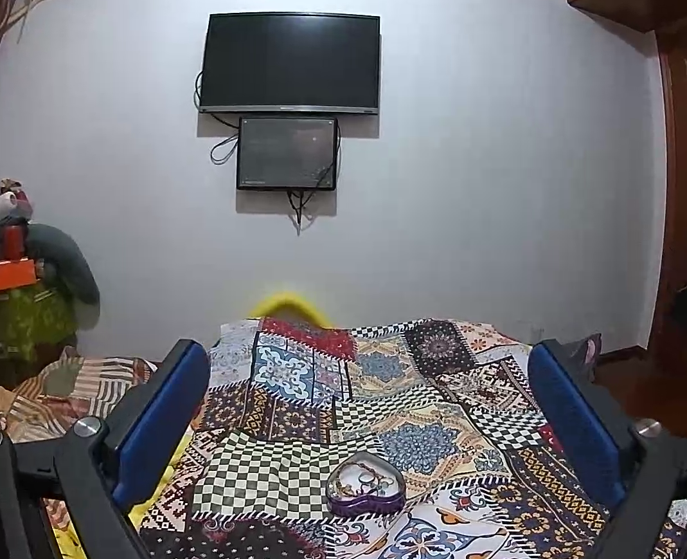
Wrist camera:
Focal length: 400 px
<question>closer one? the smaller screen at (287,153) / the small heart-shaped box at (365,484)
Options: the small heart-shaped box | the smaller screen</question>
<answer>the small heart-shaped box</answer>
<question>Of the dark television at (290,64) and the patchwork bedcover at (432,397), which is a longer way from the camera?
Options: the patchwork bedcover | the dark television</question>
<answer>the dark television</answer>
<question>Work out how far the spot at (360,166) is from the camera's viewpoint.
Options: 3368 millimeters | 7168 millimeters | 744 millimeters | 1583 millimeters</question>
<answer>1583 millimeters</answer>
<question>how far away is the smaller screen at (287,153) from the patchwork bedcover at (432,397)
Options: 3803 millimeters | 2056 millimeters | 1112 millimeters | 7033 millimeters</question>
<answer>1112 millimeters</answer>
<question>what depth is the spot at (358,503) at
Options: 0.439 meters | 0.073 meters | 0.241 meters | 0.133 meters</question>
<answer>0.439 meters</answer>
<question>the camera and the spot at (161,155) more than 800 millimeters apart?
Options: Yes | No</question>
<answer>Yes</answer>
